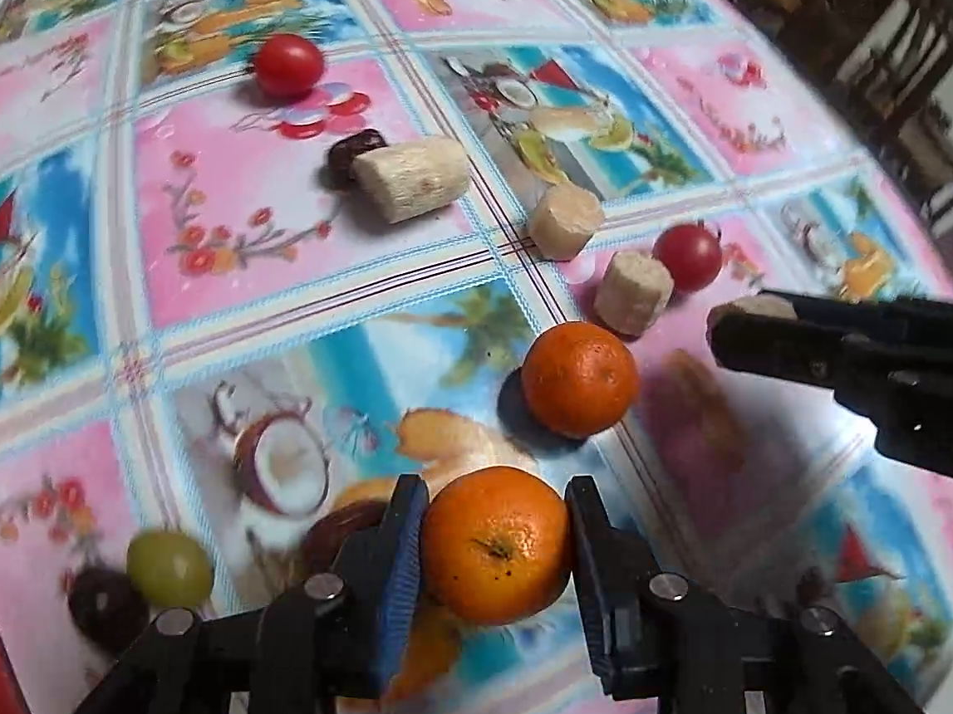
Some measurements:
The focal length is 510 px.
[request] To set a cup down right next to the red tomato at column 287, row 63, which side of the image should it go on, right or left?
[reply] left
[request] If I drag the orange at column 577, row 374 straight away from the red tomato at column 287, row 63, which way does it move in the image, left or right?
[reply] right
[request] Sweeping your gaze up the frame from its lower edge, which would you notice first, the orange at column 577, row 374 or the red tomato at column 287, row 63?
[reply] the orange
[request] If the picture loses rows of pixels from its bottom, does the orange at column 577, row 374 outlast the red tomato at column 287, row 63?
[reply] no
